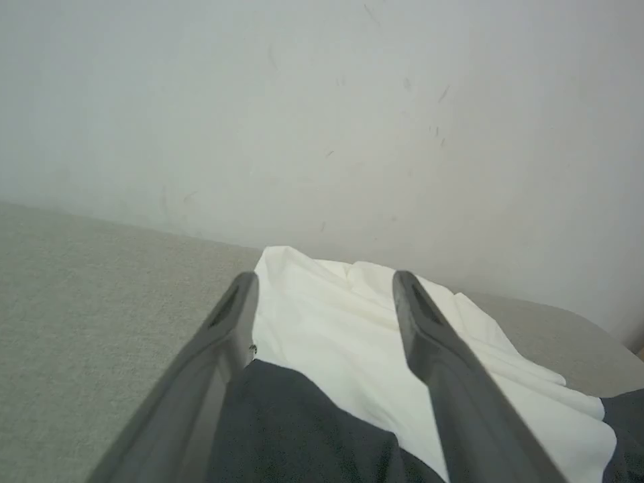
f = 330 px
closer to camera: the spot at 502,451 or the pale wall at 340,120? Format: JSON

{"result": "spot at 502,451"}

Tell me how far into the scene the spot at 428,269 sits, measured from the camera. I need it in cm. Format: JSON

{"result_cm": 65.8}

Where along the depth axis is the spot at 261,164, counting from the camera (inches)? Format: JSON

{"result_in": 20.3}

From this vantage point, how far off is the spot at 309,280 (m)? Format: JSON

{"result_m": 0.350}

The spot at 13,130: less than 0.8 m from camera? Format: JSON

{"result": true}

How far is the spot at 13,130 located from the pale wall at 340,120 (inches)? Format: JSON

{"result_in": 17.9}

